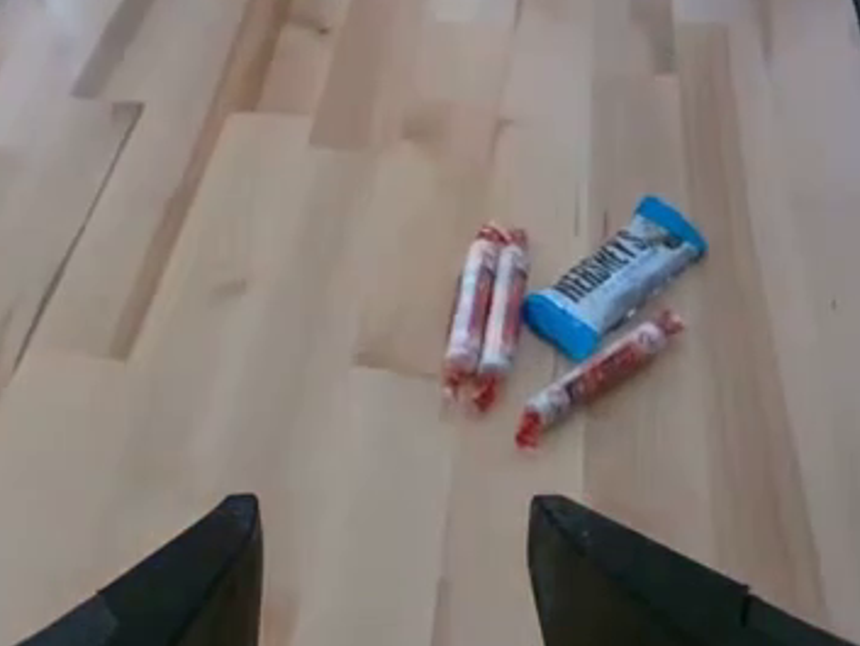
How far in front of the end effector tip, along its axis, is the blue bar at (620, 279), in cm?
21.0 cm
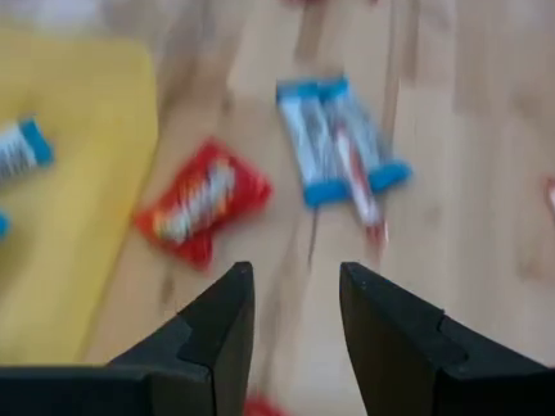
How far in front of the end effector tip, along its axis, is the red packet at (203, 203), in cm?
15.2 cm
